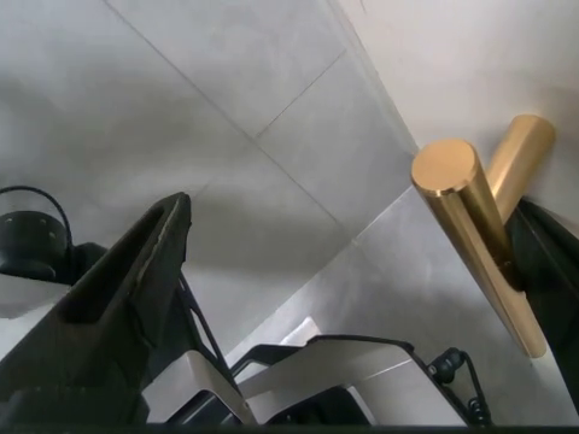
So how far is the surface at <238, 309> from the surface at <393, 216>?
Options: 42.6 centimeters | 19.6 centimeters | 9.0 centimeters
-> 42.6 centimeters
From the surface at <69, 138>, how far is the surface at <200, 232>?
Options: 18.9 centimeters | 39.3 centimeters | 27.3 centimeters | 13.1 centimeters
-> 27.3 centimeters
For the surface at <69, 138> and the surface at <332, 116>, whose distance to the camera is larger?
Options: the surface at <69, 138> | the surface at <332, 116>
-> the surface at <332, 116>
